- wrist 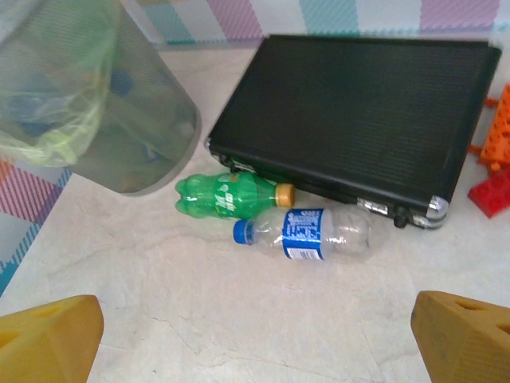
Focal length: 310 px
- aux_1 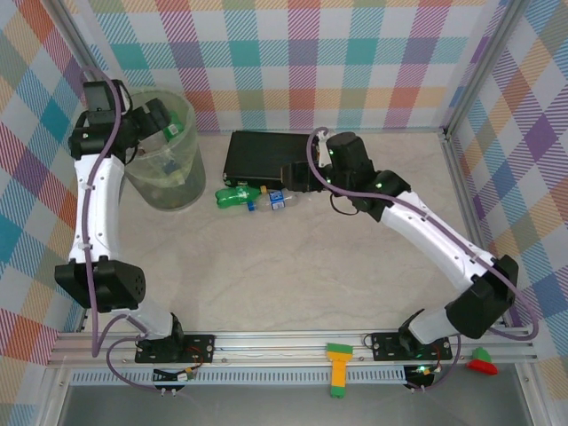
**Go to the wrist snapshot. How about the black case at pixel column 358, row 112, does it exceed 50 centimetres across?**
nope

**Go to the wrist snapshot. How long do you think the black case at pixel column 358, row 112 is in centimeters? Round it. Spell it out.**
twenty-nine centimetres

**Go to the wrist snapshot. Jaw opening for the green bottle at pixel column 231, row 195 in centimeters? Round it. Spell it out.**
six centimetres

